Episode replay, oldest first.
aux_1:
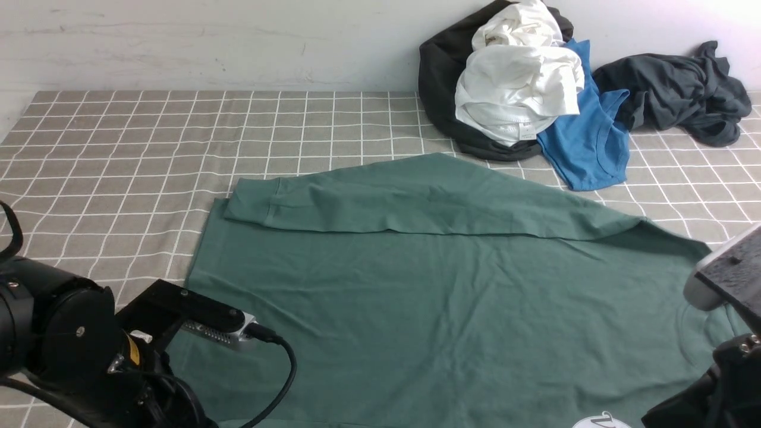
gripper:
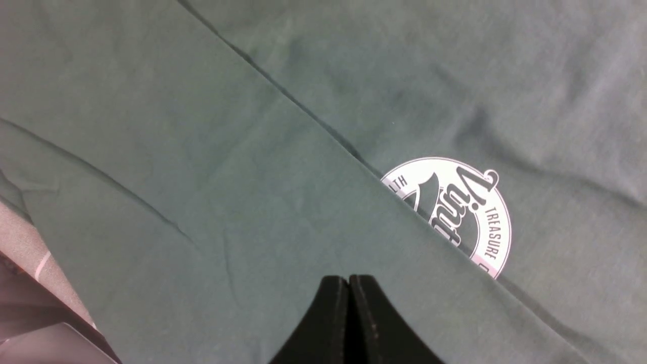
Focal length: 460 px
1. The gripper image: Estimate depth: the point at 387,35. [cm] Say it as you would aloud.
twenty-six centimetres
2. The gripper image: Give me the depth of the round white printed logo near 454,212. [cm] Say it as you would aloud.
twenty-six centimetres
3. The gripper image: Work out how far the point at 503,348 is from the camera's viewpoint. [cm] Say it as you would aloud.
twenty-five centimetres
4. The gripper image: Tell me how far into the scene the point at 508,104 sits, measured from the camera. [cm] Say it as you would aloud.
twenty-five centimetres
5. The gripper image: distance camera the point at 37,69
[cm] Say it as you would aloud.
twenty-nine centimetres
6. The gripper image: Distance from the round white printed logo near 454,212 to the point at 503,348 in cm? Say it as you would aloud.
eight centimetres
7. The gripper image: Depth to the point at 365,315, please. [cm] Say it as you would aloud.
nine centimetres
